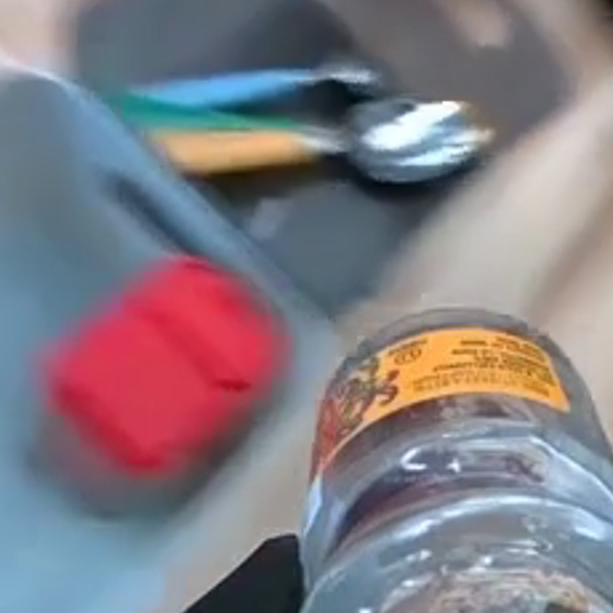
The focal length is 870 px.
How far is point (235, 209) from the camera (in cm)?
37.6
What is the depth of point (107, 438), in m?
0.242
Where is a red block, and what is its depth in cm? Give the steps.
Location: (161, 369)
Endpoints: (75, 446), (254, 299)
Apparent size = sqrt((254 - 75)^2 + (446 - 299)^2) = 232 px
Real size ≈ 7.0 cm
Depth = focal length * real size / apparent size = 870 * 7.0 / 232 = 26.2 cm
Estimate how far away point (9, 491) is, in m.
0.301
